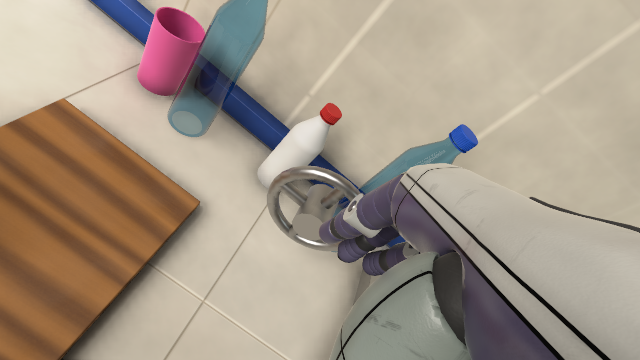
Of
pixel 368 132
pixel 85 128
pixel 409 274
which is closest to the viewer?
pixel 409 274

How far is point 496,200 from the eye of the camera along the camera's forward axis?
8.4cm

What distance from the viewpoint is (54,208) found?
365 mm

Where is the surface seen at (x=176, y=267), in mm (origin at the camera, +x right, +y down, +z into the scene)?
(-174, 106, 427)

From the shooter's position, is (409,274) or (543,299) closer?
(543,299)

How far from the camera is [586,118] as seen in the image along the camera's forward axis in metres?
0.48

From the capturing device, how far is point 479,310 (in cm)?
6.4

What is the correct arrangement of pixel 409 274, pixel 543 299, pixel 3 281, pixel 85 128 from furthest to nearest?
pixel 85 128
pixel 3 281
pixel 409 274
pixel 543 299

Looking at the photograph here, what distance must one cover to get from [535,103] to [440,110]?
12.6 cm

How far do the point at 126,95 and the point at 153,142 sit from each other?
8.7 centimetres

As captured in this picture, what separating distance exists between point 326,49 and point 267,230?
29.1cm

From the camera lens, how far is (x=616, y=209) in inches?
21.48

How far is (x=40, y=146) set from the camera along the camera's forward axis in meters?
0.39

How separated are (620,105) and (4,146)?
735 mm

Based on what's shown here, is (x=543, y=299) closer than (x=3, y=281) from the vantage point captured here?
Yes

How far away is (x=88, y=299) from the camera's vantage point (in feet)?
1.11

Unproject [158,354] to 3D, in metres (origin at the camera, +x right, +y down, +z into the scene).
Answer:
(-0.168, 0.182, 0.367)

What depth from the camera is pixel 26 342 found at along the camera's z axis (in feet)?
0.98

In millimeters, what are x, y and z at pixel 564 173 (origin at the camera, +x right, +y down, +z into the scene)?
(374, -10, 538)

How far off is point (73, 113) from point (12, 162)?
0.10 metres

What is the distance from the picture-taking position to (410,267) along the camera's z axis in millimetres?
83

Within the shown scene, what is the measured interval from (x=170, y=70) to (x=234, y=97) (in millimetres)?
114
